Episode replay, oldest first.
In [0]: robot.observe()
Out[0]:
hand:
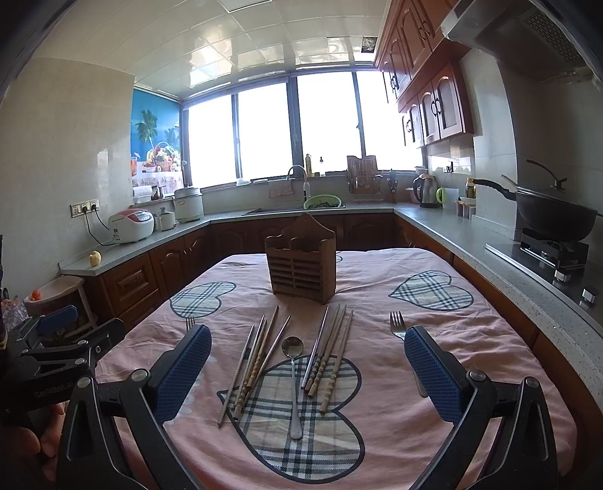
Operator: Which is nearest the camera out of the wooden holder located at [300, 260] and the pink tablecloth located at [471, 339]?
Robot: The pink tablecloth
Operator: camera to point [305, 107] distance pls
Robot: 202.5 cm
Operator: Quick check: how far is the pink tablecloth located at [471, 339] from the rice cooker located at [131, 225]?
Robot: 159.1 cm
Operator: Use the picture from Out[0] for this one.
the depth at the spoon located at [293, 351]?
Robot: 35.6 cm
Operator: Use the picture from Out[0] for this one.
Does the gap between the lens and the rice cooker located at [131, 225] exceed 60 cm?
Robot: Yes
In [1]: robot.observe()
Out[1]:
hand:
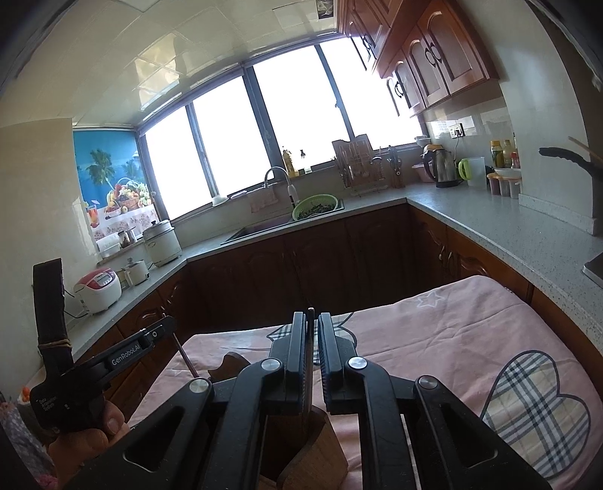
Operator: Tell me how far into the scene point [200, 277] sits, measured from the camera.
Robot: 146.9 cm
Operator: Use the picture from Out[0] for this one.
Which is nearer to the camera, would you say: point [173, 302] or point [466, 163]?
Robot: Point [173, 302]
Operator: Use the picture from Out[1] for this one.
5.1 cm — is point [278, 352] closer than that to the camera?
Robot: No
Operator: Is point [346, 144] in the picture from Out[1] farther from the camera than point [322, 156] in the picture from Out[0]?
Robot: No
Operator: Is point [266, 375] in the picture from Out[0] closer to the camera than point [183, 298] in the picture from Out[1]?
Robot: Yes
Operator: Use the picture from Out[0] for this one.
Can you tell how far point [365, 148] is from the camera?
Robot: 211.3 cm
